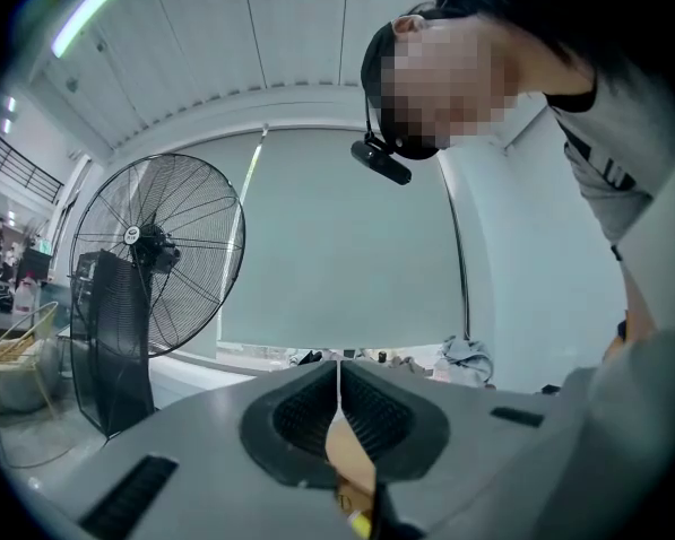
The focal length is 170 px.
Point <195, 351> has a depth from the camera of thirty-five inches.
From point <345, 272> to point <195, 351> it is forty-seven inches.
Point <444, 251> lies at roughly forty-seven inches from the camera.
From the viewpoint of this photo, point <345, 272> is forty-three inches away.
